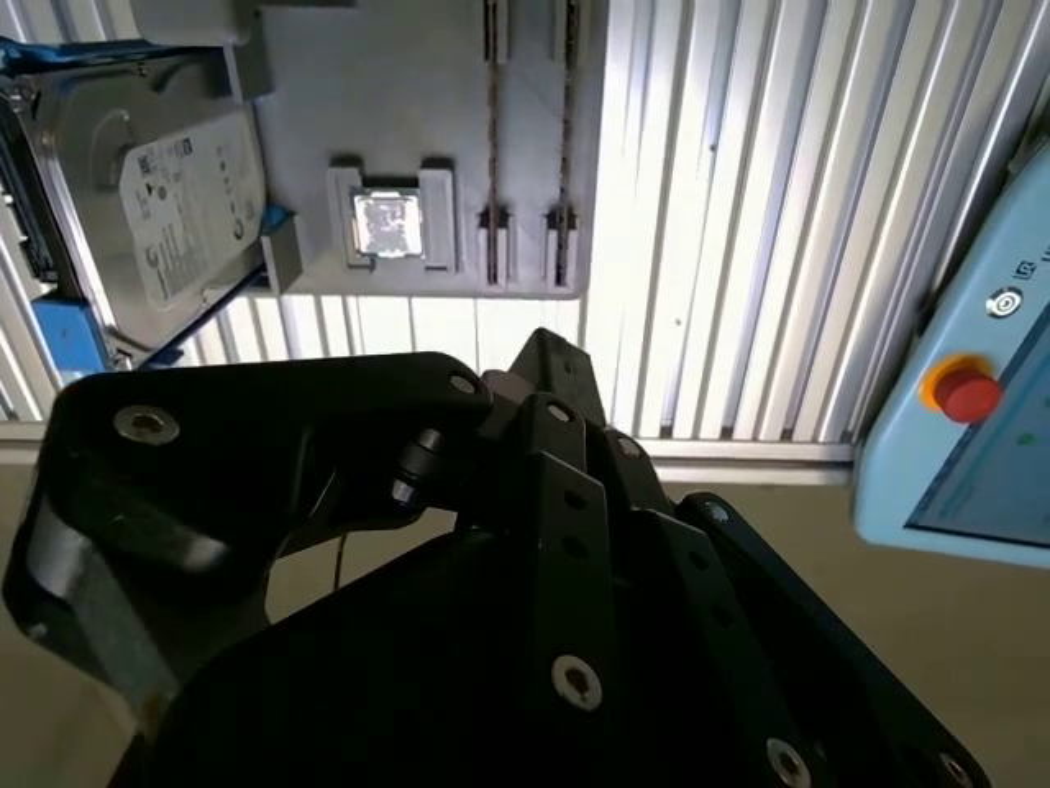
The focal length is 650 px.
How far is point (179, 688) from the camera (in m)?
0.061
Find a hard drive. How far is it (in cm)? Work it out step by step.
Position in the image: (133, 164)
Opposite edges: (116, 64), (157, 349)
Size in the image = √((157 − 116)² + (349 − 64)²) = 288 px
Physical size ≈ 10.0 cm
Distance from the camera = focal length × physical size ÷ size in the image = 650 × 10.0 ÷ 288 = 22.6 cm
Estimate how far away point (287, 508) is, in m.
0.081
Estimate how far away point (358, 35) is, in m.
0.302
